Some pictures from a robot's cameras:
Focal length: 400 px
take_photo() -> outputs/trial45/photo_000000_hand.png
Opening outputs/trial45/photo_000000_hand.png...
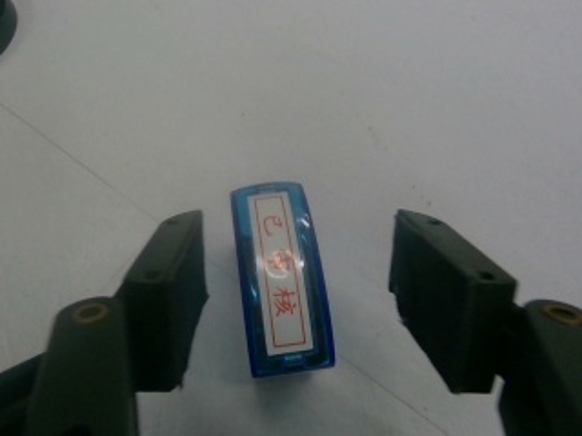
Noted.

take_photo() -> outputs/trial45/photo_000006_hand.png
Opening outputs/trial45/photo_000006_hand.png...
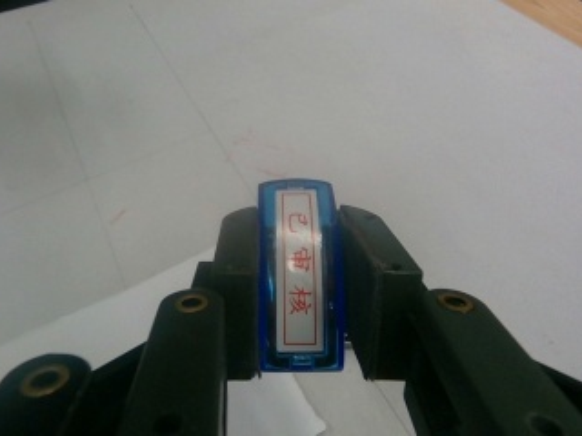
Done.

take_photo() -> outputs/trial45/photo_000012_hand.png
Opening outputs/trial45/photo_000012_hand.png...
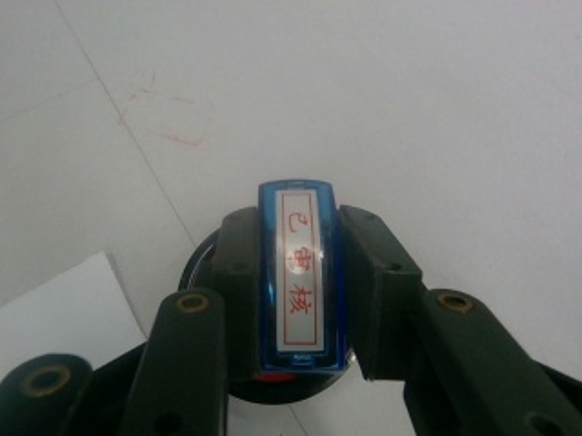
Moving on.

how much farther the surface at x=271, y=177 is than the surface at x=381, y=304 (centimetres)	10.3
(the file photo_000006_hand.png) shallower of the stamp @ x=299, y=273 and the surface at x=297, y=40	stamp @ x=299, y=273
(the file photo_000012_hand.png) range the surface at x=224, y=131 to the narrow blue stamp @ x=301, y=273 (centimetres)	12.0
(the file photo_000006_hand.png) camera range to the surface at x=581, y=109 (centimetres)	29.8
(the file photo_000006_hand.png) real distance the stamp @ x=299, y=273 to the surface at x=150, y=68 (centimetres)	29.7
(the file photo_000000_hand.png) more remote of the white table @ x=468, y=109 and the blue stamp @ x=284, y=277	white table
